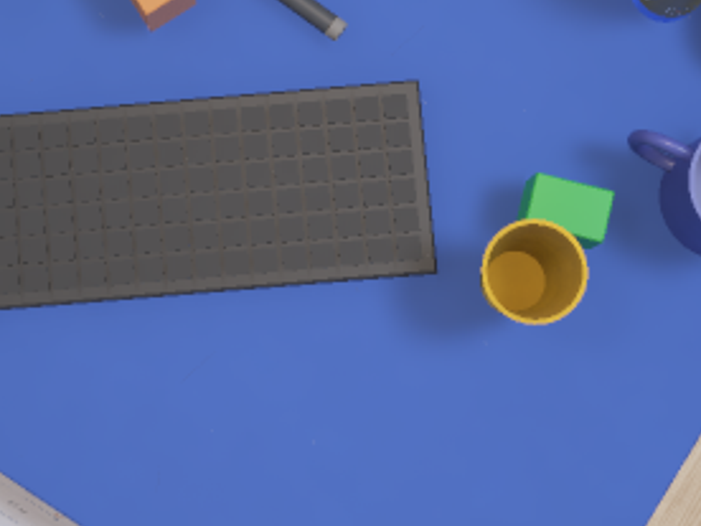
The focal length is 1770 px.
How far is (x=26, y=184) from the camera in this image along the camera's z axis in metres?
1.161

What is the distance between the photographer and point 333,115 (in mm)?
1175

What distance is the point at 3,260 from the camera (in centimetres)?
115.7

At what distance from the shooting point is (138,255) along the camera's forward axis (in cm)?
116.5

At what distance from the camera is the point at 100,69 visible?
1.187 m

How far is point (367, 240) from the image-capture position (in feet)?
3.848
